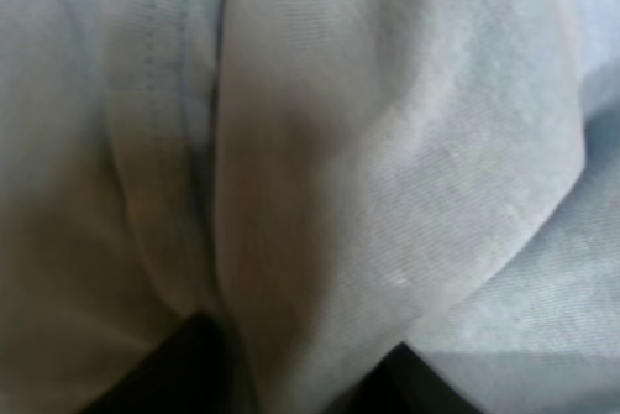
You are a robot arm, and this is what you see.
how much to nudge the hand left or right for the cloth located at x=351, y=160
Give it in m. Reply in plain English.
Compared with the fingertips, the cloth located at x=351, y=160 sits off to the side by 0.014 m right.
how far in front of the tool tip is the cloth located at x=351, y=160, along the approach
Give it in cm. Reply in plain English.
Counting only the direction the gripper points, the cloth located at x=351, y=160 is ahead of the jaw tips by 0.8 cm.
